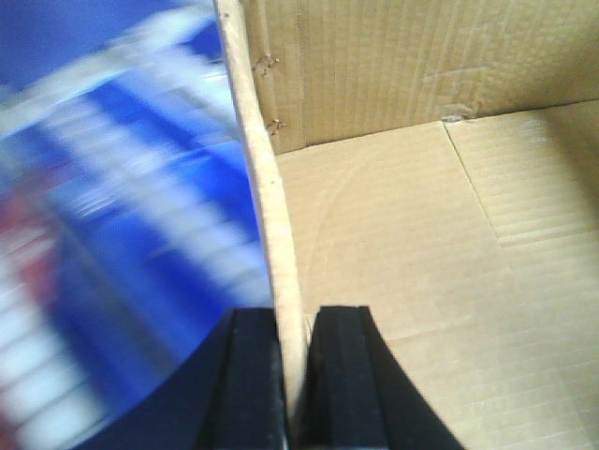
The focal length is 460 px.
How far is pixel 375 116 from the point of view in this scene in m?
0.345

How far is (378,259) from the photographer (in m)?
0.303

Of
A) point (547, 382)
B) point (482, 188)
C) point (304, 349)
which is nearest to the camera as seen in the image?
point (304, 349)

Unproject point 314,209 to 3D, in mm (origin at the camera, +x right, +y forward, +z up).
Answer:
(19, 325, -3)

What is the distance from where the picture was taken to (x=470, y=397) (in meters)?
0.260

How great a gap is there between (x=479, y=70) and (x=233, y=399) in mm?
310

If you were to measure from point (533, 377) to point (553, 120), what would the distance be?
0.651 feet

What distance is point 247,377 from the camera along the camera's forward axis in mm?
85

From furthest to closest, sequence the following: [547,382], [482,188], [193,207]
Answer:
[193,207], [482,188], [547,382]

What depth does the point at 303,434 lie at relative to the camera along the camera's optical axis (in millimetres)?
90

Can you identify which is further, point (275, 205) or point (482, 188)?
point (482, 188)

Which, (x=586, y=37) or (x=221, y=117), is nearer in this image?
(x=586, y=37)

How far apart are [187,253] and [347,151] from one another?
160 mm

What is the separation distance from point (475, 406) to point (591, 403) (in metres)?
0.064

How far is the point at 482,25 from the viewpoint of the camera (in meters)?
0.288

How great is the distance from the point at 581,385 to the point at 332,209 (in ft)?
0.584

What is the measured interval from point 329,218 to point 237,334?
229 millimetres

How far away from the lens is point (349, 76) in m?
0.304

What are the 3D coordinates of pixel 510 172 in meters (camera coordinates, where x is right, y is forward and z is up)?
(0.161, 0.336, 0.024)

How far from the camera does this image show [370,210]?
0.324 meters

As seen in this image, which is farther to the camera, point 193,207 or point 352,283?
point 193,207

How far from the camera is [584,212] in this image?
31.7cm

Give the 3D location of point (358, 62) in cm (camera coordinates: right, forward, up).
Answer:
(4.5, 29.6, 9.2)
